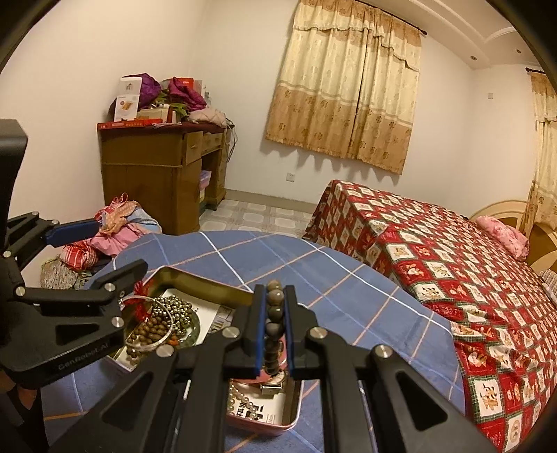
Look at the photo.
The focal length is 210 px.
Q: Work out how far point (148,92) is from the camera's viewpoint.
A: around 35.0 in
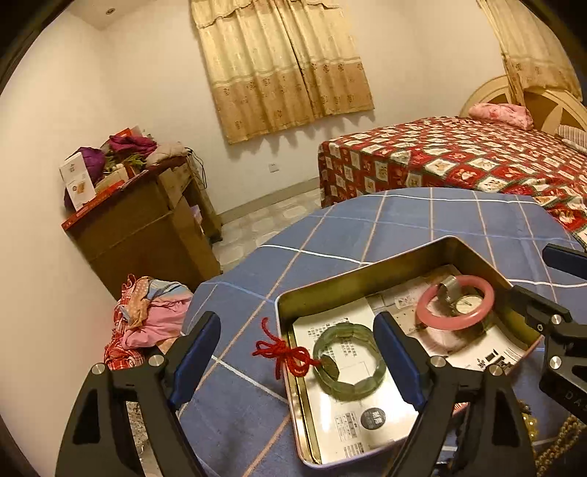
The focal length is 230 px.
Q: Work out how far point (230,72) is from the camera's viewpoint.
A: around 55.9 in
